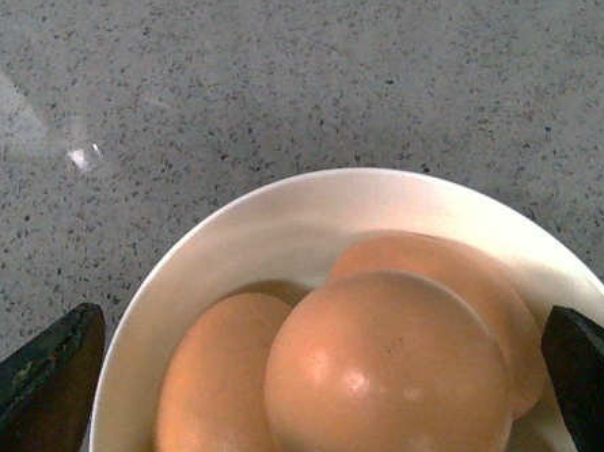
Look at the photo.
* **end effector tip to the white bowl seen at (276, 240) distance (inches):** 1.7
